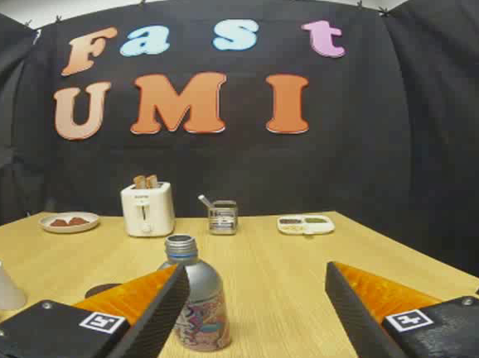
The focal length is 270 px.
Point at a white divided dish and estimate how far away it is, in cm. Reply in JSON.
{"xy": [307, 224], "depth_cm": 74.7}
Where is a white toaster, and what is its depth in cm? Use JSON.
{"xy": [147, 207], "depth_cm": 68.5}
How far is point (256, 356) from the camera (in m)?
0.23
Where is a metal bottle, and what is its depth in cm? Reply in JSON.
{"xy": [200, 300], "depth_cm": 21.1}
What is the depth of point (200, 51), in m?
0.98
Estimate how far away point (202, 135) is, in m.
1.00
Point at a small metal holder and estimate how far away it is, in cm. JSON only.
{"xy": [221, 217], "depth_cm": 72.6}
